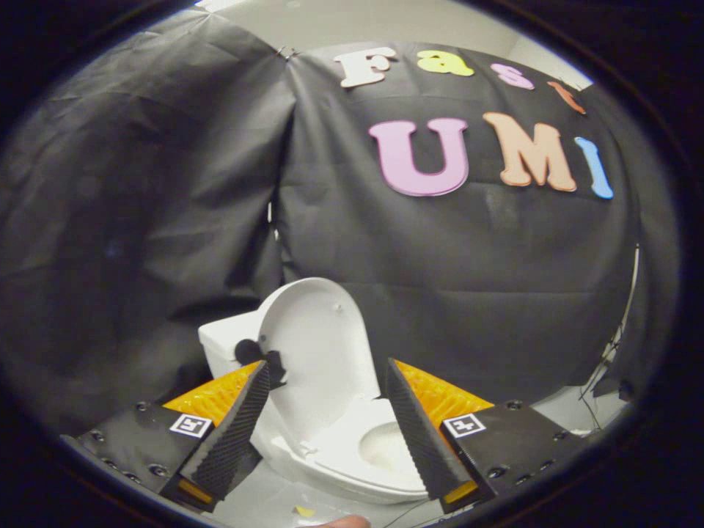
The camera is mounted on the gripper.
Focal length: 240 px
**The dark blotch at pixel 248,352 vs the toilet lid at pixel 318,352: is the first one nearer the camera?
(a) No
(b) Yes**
b

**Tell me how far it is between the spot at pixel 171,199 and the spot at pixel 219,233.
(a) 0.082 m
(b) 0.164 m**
b

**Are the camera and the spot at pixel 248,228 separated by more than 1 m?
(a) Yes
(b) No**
b

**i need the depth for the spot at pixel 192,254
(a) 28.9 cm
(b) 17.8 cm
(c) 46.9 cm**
c

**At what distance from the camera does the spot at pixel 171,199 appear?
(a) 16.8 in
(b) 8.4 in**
a

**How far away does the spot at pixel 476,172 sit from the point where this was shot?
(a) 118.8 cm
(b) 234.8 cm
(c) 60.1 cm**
c

